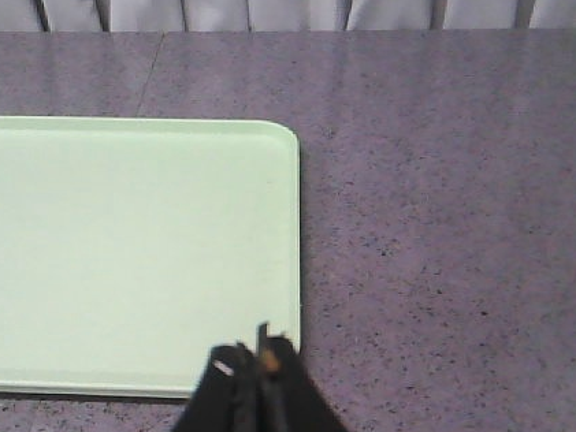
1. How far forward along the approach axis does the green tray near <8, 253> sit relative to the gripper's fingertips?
29.1 cm in the pointing direction.
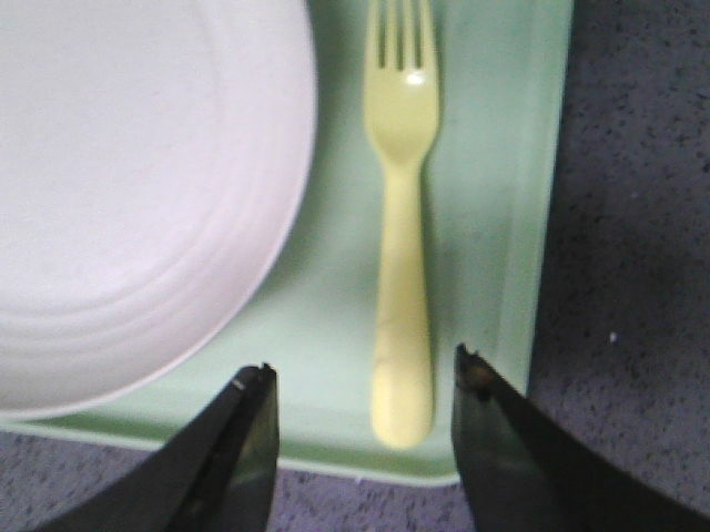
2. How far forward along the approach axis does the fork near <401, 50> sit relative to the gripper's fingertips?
11.2 cm in the pointing direction.
